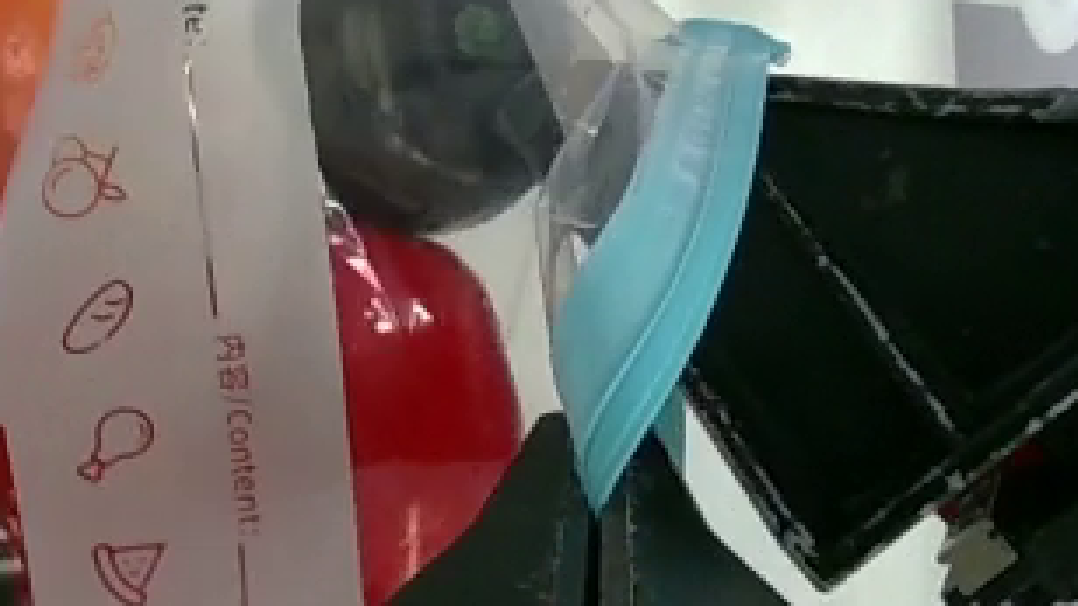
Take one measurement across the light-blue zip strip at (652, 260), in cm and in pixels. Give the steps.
Real span ≈ 1.3 cm
Opposite edges: (597, 245), (722, 280)
Span in the image = √((722 - 597)² + (280 - 245)²) = 130 px
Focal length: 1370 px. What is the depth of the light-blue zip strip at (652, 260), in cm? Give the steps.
Distance = focal length · real span / span in the image = 1370 · 1.3 / 130 = 13.7 cm
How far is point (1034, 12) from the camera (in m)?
0.410
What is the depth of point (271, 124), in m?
0.153
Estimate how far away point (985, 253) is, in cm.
16.7
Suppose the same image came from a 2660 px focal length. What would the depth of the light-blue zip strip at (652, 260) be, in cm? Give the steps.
Distance = focal length · real span / span in the image = 2660 · 1.3 / 130 = 26.6 cm
